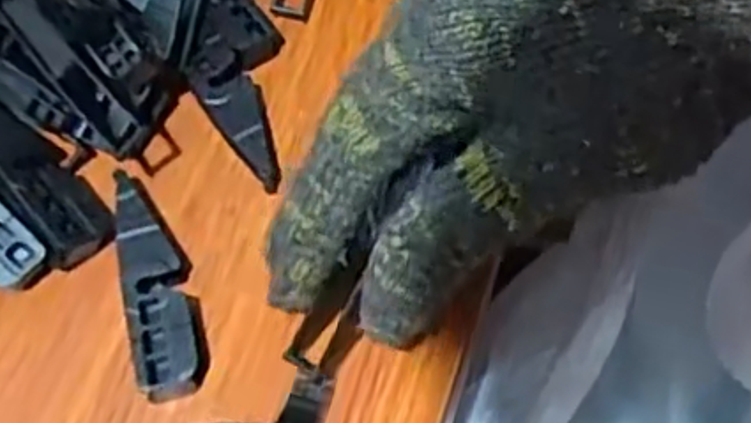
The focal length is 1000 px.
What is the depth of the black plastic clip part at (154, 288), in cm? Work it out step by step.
Edge pixels: (129, 175), (165, 402)
Real span ≈ 6.4 cm
Span in pixels = √((165 − 129)² + (402 − 175)²) = 230 px
Distance from the camera = focal length × real span / span in pixels = 1000 × 6.4 / 230 = 27.8 cm
